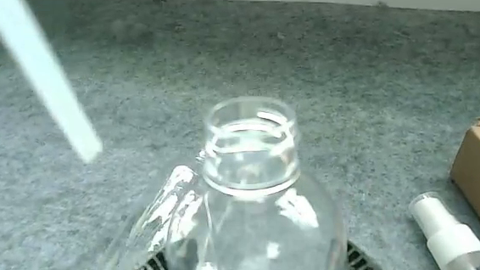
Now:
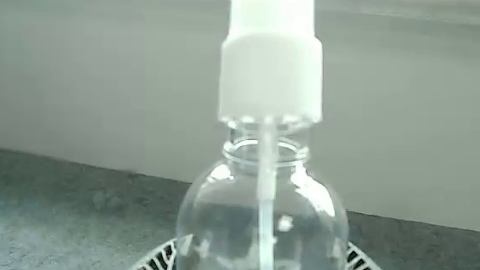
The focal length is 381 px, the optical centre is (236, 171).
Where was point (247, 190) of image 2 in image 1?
moved
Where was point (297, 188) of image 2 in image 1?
moved
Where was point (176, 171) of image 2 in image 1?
out of view
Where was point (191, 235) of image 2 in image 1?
moved
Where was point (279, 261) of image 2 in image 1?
moved
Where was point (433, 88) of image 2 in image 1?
out of view
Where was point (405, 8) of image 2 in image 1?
out of view
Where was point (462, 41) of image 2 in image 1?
out of view
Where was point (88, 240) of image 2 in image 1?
[114, 76]
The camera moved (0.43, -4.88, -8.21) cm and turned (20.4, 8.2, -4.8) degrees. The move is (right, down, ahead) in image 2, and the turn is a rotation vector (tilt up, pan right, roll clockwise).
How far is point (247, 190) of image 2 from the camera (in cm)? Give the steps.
Match in image 1: it moved, so can't triangulate
Depth ~ 9.5 cm
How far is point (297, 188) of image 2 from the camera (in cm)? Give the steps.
Match in image 1: it moved, so can't triangulate
Depth ~ 9.6 cm
